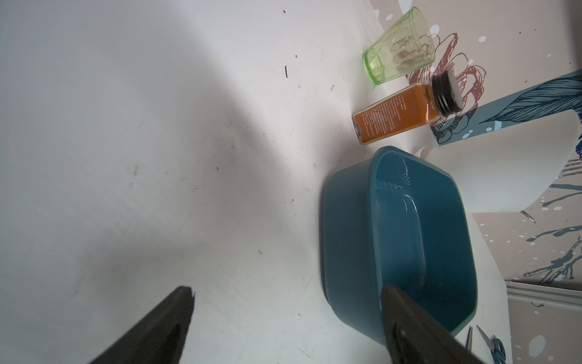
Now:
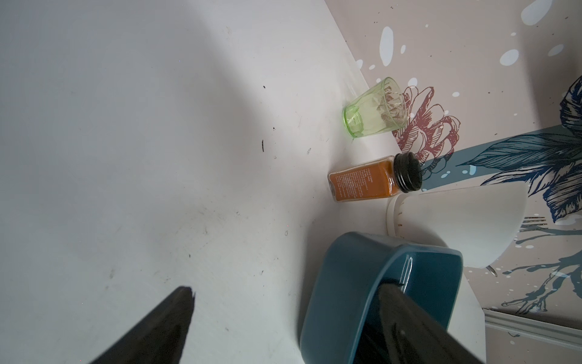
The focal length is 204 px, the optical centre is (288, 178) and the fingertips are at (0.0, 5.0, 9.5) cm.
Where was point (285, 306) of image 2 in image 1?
[316, 241]
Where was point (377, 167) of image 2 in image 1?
[412, 90]
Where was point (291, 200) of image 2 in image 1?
[317, 134]
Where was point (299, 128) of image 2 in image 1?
[321, 62]
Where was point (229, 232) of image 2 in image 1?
[257, 152]
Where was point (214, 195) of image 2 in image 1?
[239, 110]
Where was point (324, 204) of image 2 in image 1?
[350, 144]
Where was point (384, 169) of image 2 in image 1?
[420, 92]
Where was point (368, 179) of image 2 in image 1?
[401, 107]
